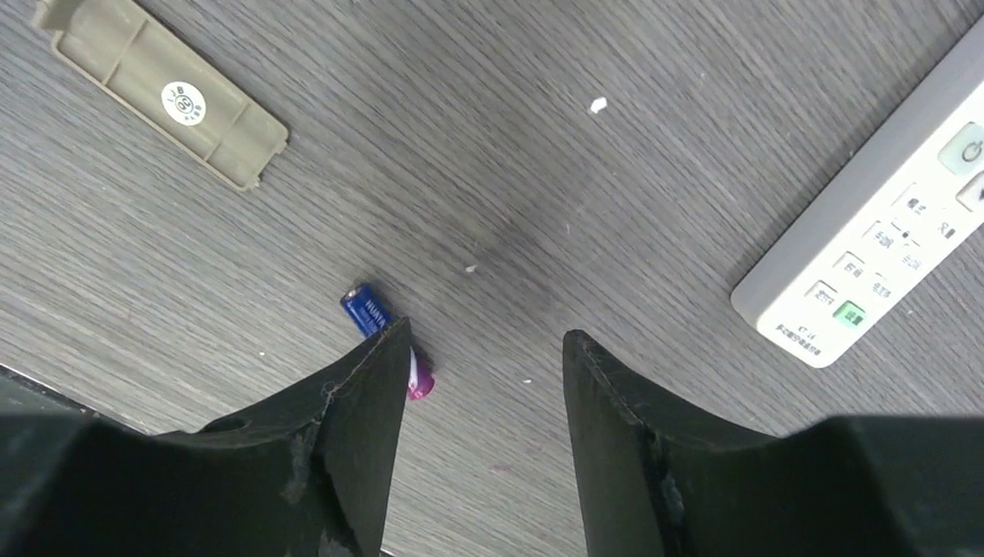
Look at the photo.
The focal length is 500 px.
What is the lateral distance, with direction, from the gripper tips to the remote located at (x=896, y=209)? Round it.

Right: 5 in

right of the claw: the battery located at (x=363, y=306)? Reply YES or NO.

NO

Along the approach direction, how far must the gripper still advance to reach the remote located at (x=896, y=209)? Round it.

1 in

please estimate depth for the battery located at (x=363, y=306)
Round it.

6 in

